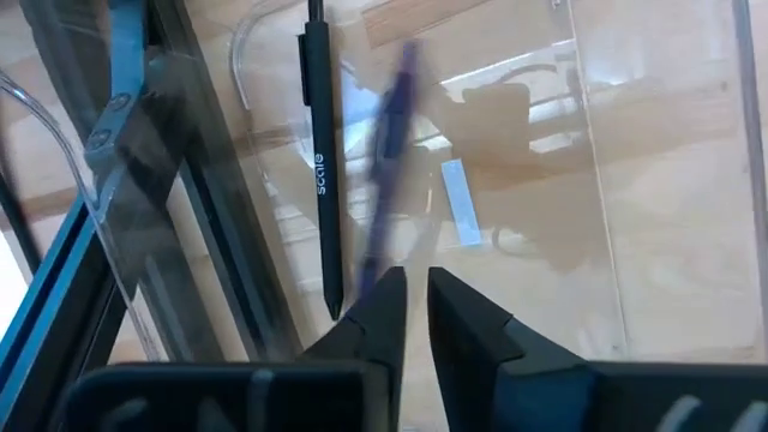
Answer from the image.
- the purple ballpoint pen seen at column 393, row 125 lateral displacement from the fingertips (millimetres): 8 left
- finger alignment to the black pen seen at column 316, row 37 (millimetres): 41 left, 72 up
- remaining fingertip advance to the black pen seen at column 316, row 37 (millimetres): 88
- the purple ballpoint pen seen at column 393, row 125 ahead of fingertips along the gripper's axis (millimetres): 81
